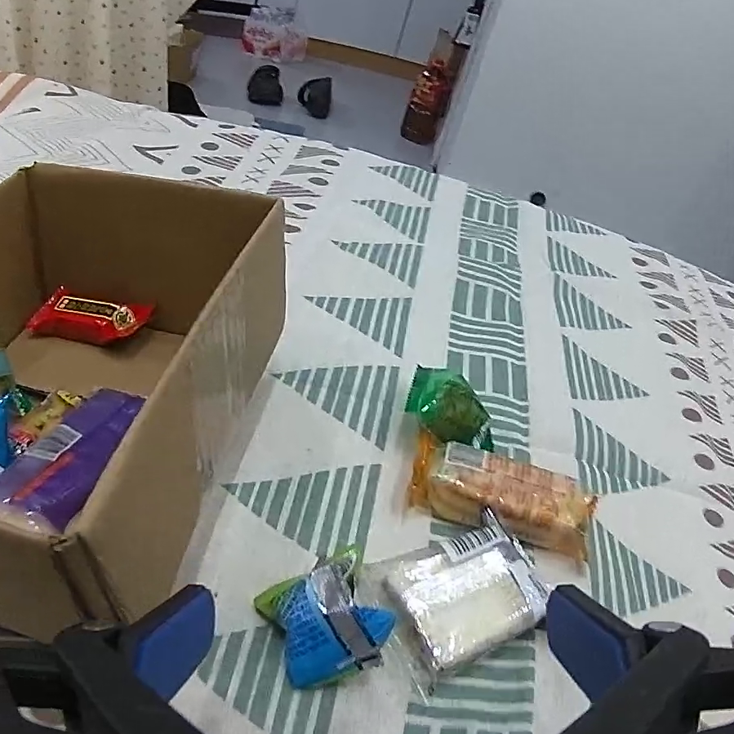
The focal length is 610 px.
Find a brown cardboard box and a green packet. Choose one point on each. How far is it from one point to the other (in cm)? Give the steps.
Brown cardboard box: at (184, 247), depth ≈ 28.4 cm
Green packet: at (442, 398), depth ≈ 30.9 cm
Offset in the image plane ≈ 15.1 cm
Depth offset = 30.9 - 28.4 = 2.5 cm
Distance = √(offset in the image plane² + depth offset²) = √(15.1² + 2.5²) = 15.3 cm
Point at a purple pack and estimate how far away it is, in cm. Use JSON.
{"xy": [43, 490], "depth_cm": 17.3}
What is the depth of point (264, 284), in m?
0.255
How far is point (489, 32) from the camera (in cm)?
117.2
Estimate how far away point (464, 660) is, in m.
0.230
